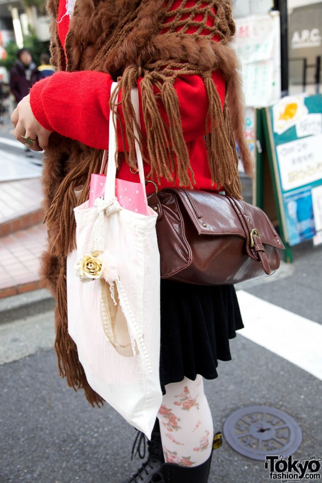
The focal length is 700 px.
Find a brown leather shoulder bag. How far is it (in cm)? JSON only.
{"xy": [213, 238], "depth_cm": 130.5}
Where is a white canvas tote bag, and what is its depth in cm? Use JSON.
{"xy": [118, 298], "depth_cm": 123.6}
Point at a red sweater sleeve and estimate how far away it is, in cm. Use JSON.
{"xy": [91, 106], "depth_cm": 123.5}
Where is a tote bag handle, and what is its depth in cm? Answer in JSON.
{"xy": [114, 146], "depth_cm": 124.0}
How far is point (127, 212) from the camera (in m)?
1.216
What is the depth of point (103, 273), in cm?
120.4
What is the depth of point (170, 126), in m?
1.232
